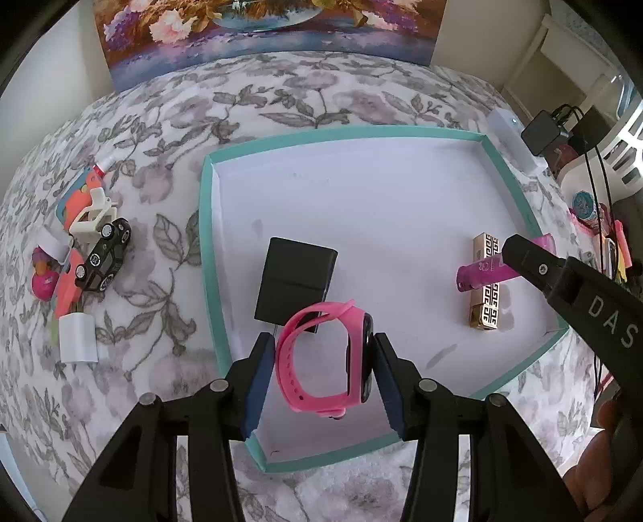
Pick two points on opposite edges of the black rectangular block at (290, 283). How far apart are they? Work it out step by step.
Actual size ≈ 3.9 cm
Opposite edges: (261, 277), (327, 292)
Size in pixels = sqrt((327 - 261)^2 + (292 - 277)^2) = 68 px
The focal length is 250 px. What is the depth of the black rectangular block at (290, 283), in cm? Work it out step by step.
Distance from the camera = focal length * actual size / size in pixels = 250 * 3.9 / 68 = 14.3 cm
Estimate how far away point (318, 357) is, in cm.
15.6
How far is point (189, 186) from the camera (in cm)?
18.8
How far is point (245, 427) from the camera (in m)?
0.061
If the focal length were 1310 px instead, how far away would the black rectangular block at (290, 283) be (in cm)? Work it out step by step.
Distance from the camera = focal length * actual size / size in pixels = 1310 * 3.9 / 68 = 75.1 cm
